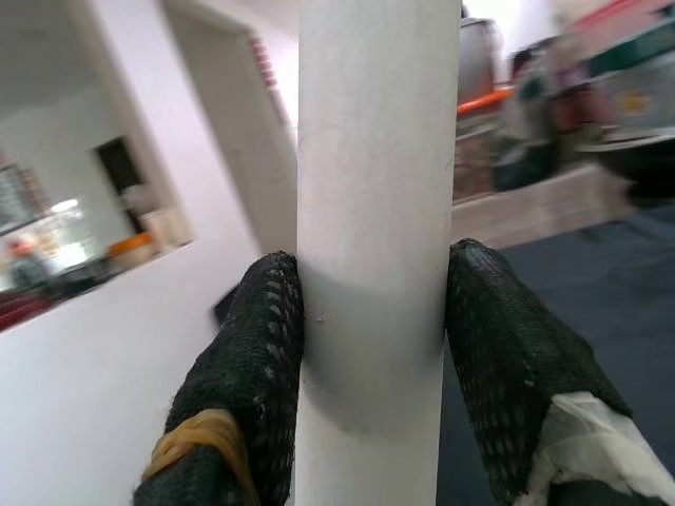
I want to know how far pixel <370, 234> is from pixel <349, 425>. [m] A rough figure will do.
0.04 m

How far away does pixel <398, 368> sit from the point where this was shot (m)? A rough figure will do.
0.08 m

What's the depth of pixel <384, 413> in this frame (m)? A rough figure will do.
0.09 m

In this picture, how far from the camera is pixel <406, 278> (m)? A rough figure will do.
0.08 m

